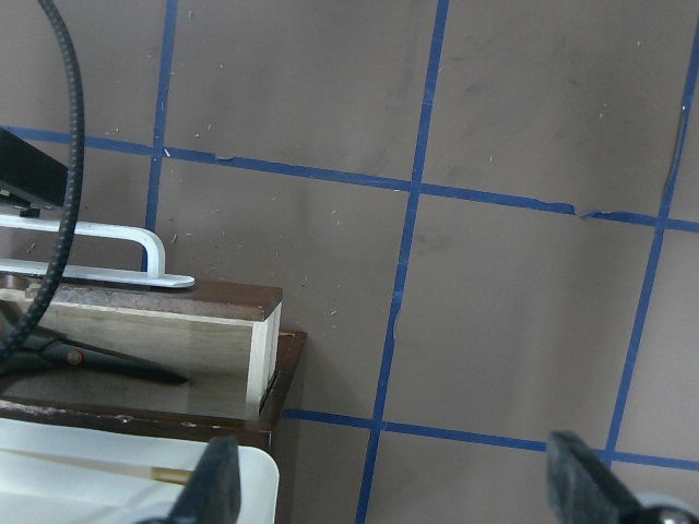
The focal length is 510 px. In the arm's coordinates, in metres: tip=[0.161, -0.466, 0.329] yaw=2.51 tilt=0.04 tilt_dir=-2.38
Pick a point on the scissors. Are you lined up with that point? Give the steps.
Scissors: at (47, 349)
Going straight down, the gripper lands at: (365, 300)
Error right in the picture ≈ -0.230 m
Error up in the picture ≈ -0.011 m
Picture right, in the arm's axes = (cos(yaw), sin(yaw)) = (cos(2.51), sin(2.51)) = (-0.807, 0.590)
Picture up, in the arm's axes = (-sin(yaw), cos(yaw)) = (-0.590, -0.807)
Move = error right × picture right + error up × picture up = -0.230 × (-0.807, 0.590) + (-0.011) × (-0.590, -0.807) = (0.192, -0.127) m
New position = tip + move = (0.161, -0.466) + (0.192, -0.127) = (0.353, -0.593) m
Length of the move = √(0.192² + (-0.127)²) = 0.230 m
Lined up (within 0.02 m)? 0.230 ≥ 0.02, so no
